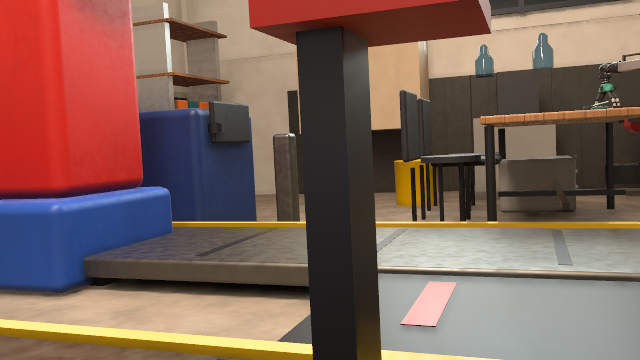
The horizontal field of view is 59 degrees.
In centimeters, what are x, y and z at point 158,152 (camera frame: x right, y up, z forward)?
(-111.1, 18.9, 392.5)

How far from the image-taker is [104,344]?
150.3 centimetres

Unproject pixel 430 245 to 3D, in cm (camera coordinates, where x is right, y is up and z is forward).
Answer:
(52.0, -30.8, 268.2)

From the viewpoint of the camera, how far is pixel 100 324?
223.3 cm

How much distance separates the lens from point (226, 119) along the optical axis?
13.434 feet

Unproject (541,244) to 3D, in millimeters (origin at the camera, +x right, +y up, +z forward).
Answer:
(999, -291, 2572)

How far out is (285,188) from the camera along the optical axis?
4.06 metres

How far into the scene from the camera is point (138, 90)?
19.893ft

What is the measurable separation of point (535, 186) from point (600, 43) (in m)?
2.65

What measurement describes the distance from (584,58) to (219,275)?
216.81 inches

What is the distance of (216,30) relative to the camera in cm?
686.8

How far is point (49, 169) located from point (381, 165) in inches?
194.39

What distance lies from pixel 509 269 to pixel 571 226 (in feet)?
3.38

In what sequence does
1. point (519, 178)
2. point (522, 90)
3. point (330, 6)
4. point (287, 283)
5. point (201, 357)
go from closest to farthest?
point (330, 6)
point (201, 357)
point (287, 283)
point (519, 178)
point (522, 90)

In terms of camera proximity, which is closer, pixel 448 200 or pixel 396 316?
pixel 396 316

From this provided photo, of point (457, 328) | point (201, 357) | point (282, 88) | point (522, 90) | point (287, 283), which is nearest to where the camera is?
point (201, 357)

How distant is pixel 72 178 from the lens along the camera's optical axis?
9.626 feet

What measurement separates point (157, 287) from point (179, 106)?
12.152 ft

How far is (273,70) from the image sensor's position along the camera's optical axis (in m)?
7.79

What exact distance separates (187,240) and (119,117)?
815 mm

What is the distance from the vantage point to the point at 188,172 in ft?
12.64

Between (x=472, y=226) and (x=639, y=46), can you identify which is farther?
(x=639, y=46)

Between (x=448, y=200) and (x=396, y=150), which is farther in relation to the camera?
(x=396, y=150)
